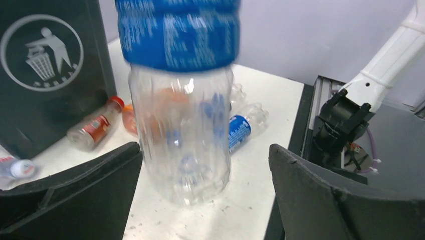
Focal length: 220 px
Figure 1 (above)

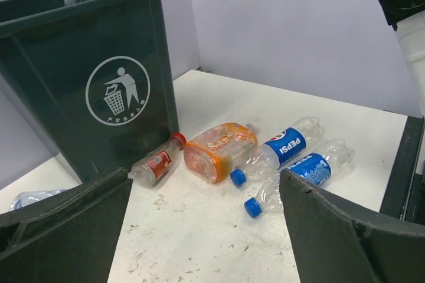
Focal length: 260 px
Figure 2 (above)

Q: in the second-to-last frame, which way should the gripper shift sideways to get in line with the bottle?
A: left
